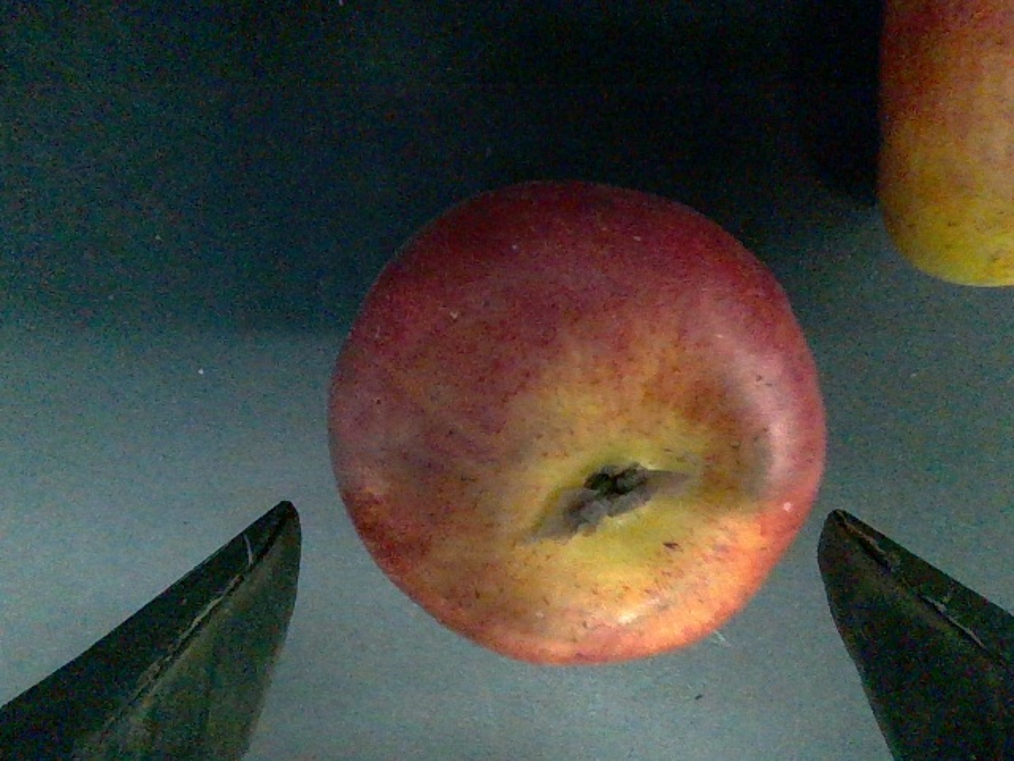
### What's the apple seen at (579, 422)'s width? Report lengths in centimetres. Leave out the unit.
6.7

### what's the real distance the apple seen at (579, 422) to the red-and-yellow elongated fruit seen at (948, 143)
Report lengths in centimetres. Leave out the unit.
8.1

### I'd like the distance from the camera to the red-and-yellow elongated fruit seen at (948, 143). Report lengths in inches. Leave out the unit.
4.0

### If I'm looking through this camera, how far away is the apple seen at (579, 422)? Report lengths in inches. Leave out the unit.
3.0

